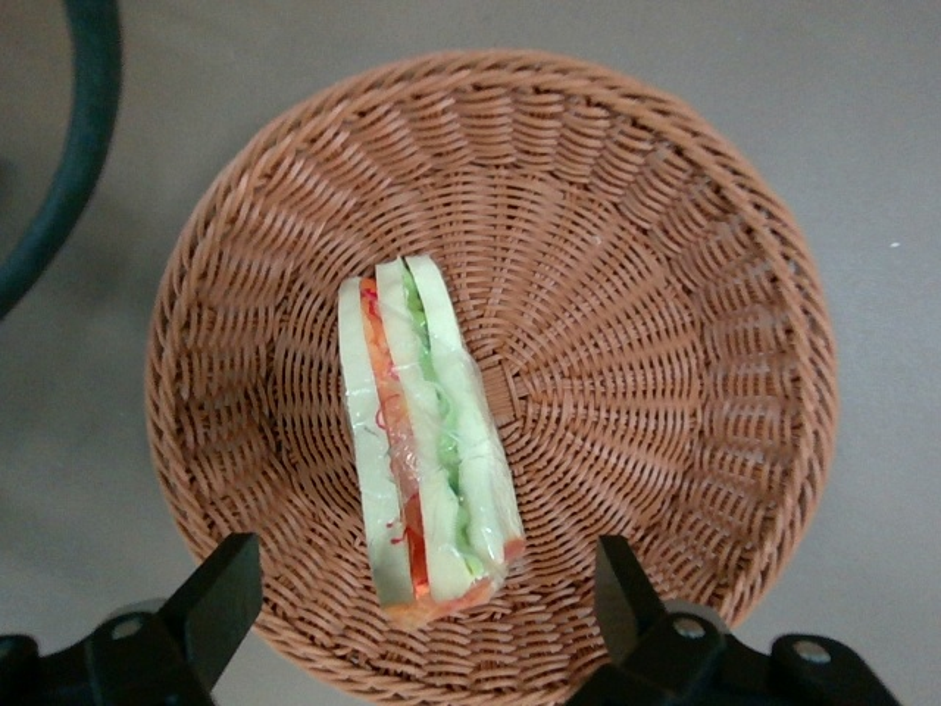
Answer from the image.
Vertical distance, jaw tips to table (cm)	13.6
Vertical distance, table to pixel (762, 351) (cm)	4.2
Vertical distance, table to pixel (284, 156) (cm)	5.2
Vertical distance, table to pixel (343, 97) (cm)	5.3
